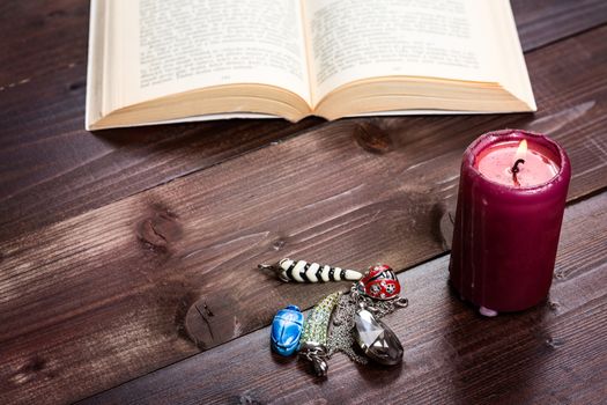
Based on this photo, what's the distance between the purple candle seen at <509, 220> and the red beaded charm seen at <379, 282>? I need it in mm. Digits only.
93
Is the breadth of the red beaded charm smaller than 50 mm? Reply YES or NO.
YES
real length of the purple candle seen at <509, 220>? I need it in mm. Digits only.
101
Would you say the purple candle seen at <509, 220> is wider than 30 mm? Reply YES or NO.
YES
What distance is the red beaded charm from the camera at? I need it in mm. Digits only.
788
